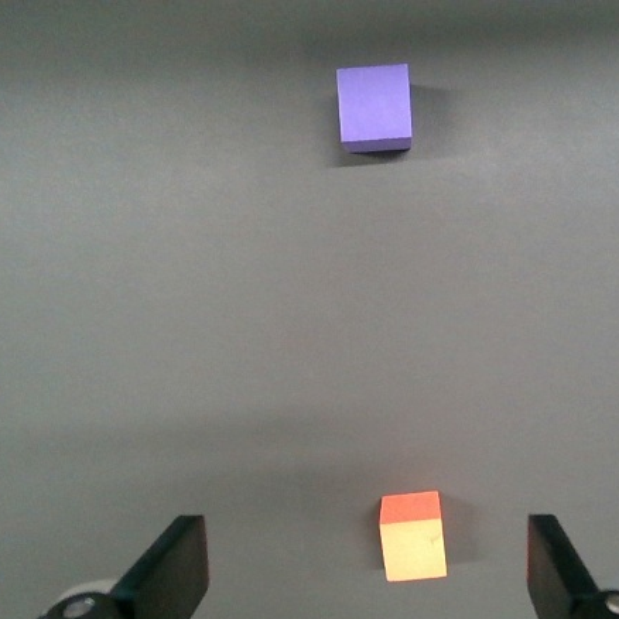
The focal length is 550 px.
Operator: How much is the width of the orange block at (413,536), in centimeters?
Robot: 6.0 cm
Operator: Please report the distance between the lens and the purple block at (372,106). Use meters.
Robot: 0.467 m
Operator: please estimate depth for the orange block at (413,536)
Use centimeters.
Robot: 53.0 cm
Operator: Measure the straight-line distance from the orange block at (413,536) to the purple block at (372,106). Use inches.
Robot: 15.6 in
